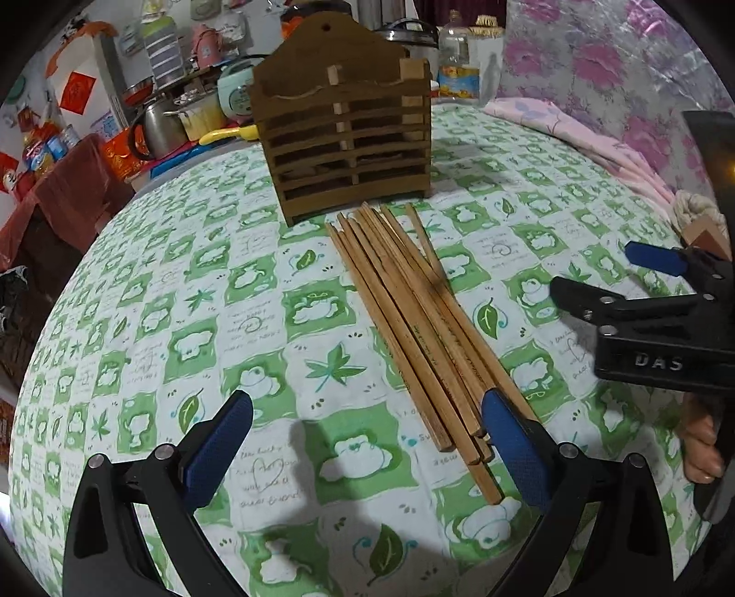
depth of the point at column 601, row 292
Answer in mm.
100

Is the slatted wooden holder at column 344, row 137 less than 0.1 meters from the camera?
No.

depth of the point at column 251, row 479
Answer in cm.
11.1

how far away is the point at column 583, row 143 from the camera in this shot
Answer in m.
0.330

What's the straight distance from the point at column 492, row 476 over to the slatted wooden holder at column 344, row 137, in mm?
246

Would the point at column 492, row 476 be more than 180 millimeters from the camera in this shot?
No.

